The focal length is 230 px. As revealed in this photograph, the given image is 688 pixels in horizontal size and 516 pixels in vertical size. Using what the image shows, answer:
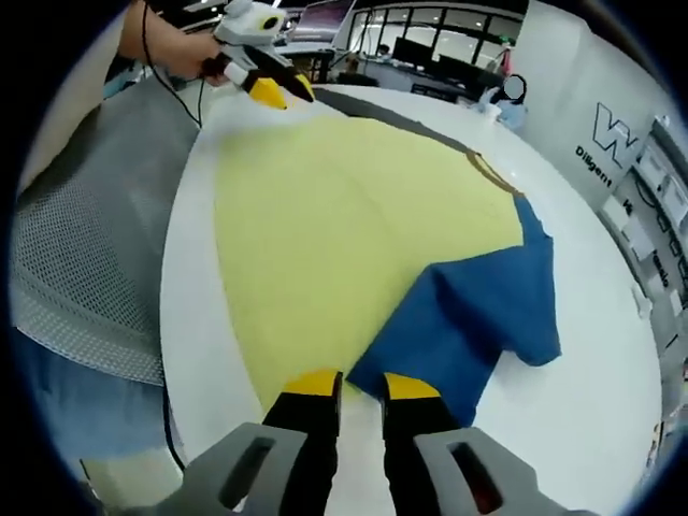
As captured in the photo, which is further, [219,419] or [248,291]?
[248,291]

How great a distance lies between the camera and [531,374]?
14.0 centimetres

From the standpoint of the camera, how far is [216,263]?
0.153m

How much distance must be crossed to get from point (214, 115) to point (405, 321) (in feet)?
1.733

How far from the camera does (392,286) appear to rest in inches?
6.61

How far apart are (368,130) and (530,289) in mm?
330

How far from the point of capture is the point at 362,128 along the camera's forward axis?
0.332 m

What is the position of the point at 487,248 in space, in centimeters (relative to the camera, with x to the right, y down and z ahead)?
(13.5, -2.1, 20.8)

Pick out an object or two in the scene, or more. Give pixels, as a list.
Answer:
- black cable (181, 101)

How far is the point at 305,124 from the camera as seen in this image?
1.034ft

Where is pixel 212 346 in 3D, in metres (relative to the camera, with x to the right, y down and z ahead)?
(-0.093, 0.050, 0.120)

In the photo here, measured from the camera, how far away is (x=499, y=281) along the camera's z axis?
160 mm

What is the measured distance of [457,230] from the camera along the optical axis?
0.217 metres

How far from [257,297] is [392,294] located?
0.315 feet

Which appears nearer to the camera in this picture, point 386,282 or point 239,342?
point 239,342

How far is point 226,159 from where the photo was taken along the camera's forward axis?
0.764 ft

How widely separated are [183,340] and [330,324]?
106 millimetres

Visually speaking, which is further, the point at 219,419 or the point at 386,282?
the point at 386,282
